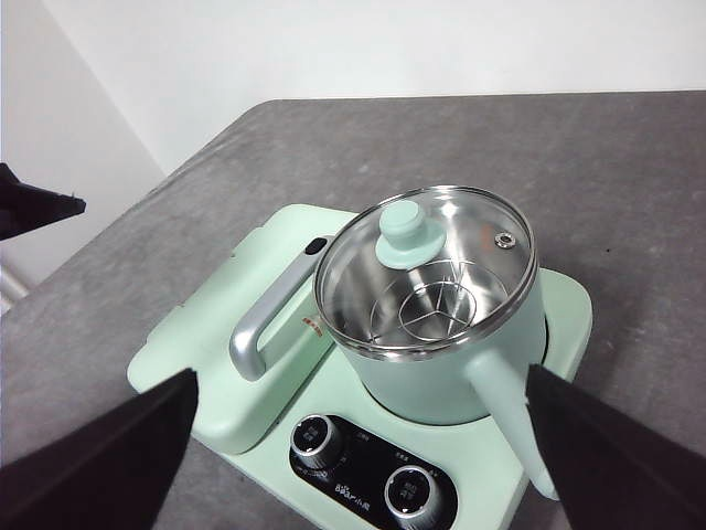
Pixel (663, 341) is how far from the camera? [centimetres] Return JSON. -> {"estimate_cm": 40}
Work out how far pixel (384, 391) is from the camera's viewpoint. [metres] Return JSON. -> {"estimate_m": 0.35}
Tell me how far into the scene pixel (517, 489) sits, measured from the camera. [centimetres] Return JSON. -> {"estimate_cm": 31}
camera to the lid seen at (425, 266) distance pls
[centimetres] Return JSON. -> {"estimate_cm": 35}
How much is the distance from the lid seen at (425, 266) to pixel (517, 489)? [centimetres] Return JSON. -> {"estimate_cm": 15}
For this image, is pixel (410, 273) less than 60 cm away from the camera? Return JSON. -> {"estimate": true}
